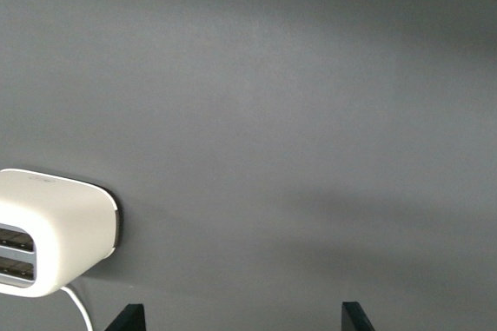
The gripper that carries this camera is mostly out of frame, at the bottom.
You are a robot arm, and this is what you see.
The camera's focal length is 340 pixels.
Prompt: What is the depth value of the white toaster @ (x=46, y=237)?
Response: That's 425 mm.

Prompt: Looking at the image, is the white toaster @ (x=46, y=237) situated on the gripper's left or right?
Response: That's left.

